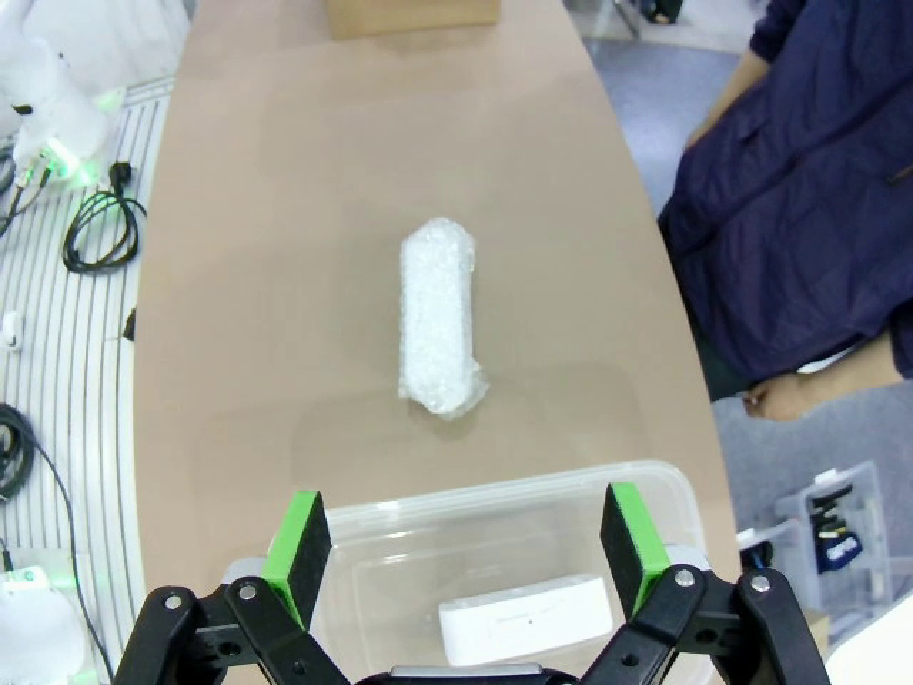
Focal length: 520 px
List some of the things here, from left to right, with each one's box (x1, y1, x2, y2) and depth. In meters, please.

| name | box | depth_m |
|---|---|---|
| clear plastic container | [312, 461, 712, 685] | 0.442 |
| bubble wrapped package | [399, 218, 488, 420] | 0.413 |
| white box | [439, 574, 613, 666] | 0.360 |
| clear plastic container | [738, 519, 820, 608] | 1.206 |
| clear plastic bin | [775, 462, 893, 644] | 1.226 |

